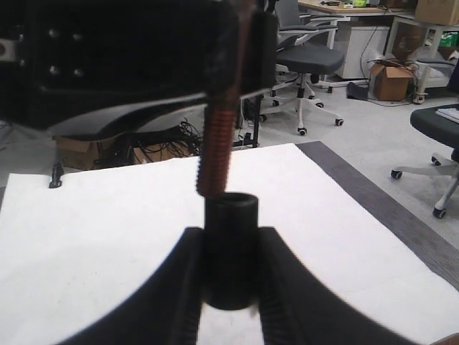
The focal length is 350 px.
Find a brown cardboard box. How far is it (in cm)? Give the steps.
Location: (391, 80)
Endpoints: (387, 100), (392, 67)
Apparent span = √((392 - 387)² + (100 - 67)²) = 33 px
Actual span ≈ 29.1 cm
Depth = focal length × actual span / apparent span = 350 × 29.1 / 33 = 308.6 cm
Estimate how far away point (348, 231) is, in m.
0.573
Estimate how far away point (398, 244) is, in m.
0.548
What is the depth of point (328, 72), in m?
2.357
